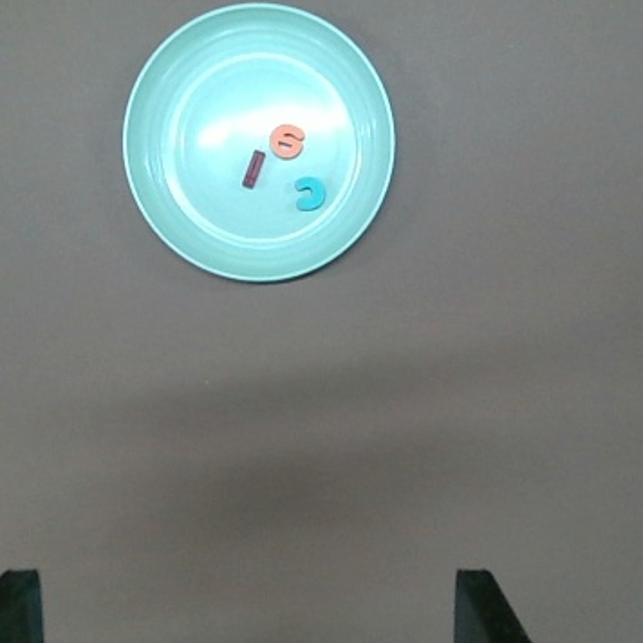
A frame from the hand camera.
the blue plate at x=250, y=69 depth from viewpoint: 51.5 cm.
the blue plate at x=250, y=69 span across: 19.6 cm.
